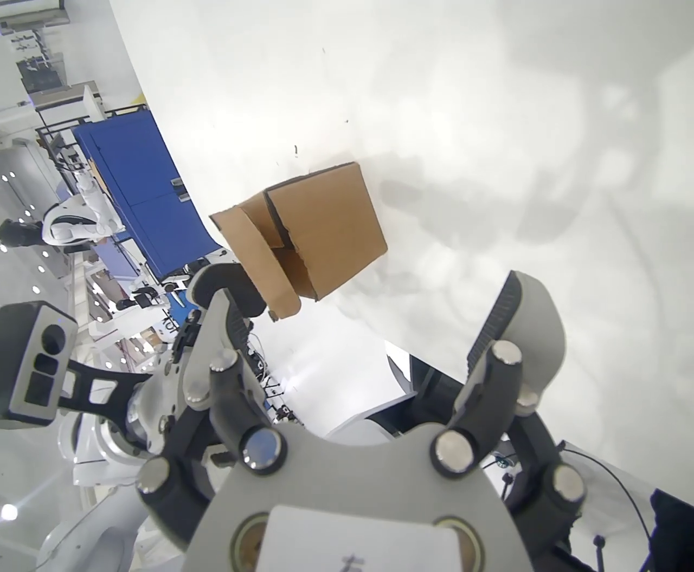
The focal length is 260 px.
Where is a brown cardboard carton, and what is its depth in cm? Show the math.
Location: (304, 235)
Edge pixels: (281, 183), (333, 290)
Apparent size = √((333 − 281)² + (290 − 183)²) = 119 px
Real size ≈ 8.0 cm
Distance from the camera = focal length × real size ÷ apparent size = 260 × 8.0 ÷ 119 = 17.5 cm
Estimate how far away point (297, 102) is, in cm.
21.1
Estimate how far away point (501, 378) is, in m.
0.070
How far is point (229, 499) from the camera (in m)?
0.050
